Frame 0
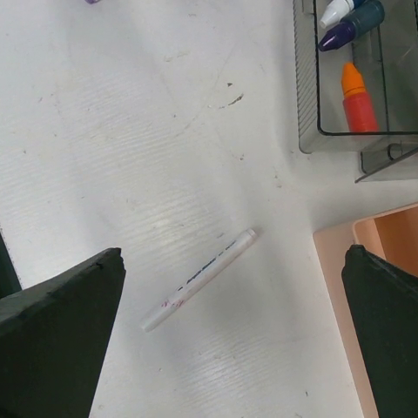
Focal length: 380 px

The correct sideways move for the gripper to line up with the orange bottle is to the right.
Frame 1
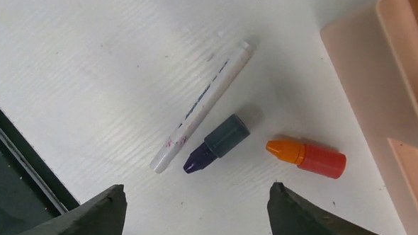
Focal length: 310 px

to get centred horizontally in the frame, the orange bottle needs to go left.
